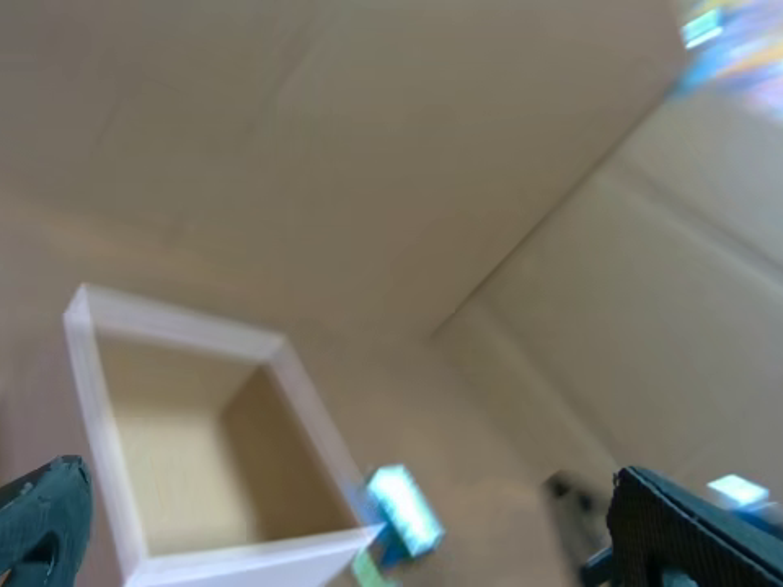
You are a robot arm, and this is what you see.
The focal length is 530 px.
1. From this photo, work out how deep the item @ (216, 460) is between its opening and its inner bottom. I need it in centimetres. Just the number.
10.2
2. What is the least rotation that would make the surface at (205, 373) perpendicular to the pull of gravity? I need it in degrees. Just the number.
84
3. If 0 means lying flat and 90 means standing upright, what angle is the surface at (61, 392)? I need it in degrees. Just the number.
86
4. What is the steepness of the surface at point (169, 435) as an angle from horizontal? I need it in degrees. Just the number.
1
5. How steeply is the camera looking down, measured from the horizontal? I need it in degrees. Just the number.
14
